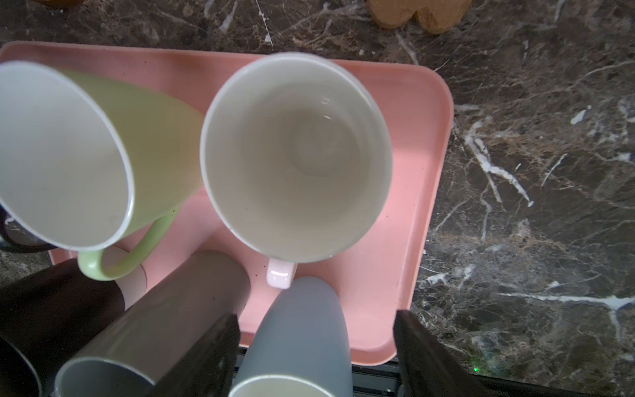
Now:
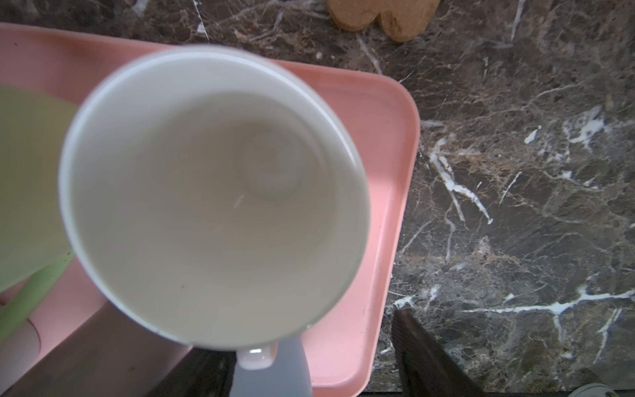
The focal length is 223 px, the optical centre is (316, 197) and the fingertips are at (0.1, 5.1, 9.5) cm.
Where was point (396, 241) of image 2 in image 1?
[429, 217]
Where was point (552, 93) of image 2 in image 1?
[604, 71]
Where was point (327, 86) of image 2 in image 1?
[367, 77]
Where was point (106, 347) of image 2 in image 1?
[197, 281]
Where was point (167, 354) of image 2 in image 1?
[238, 291]
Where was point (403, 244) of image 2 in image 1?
[437, 222]
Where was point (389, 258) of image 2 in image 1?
[421, 234]
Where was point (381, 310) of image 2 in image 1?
[413, 284]
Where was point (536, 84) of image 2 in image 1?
[585, 63]
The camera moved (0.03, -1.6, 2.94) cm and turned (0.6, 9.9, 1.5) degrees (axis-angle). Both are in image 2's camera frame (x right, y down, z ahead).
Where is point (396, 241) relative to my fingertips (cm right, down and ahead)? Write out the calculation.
Match in image 1: (429, 217)
Lens distortion: small
Without the rotation = (429, 217) rotated by (-0.6, -9.9, -1.5) degrees = (385, 216)
Disparity in y = 216 - 241 = -25 px
Pixels from centre = 216 - 197 = 19 px
Depth = (focal length * move down - pixels from centre * move ahead) / disparity = (223 * (-1.6) - 19 * 2.94) / (-25) = (-356.8 - 55.86) / (-25) = -412.66 / (-25) = 16.5 cm
Right of the camera ≈ 6.0 cm
Down from the camera ≈ 3.0 cm
Offset = (right, down, depth) - fingertips = (6.0, 3.0, 16.5) - (0.1, 5.1, 9.5) = (5.9, -2.1, 7.0) cm
If I closed now, would that point be between the fingertips? no
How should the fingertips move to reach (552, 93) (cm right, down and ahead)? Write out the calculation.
Match in image 1: (604, 71)
Lens distortion: small
Without the rotation = (604, 71) rotated by (-0.6, -9.9, -1.5) degrees = (516, 89)
Disparity in x = 516 - 552 = -36 px
Pixels from centre = 516 - 316 = 200 px
Depth = (focal length * move right - pixels from centre * move ahead) / disparity = (223 * 0.03 - 200 * 2.94) / (-36) = (6.69 - 588) / (-36) = -581.31 / (-36) = 16.1 cm
Right of the camera ≈ 17.1 cm
Down from the camera ≈ -7.0 cm
Offset = (right, down, depth) - fingertips = (17.1, -7.0, 16.1) - (0.1, 5.1, 9.5) = (17.0, -12.1, 6.6) cm
If I closed now, would that point be between the fingertips? no
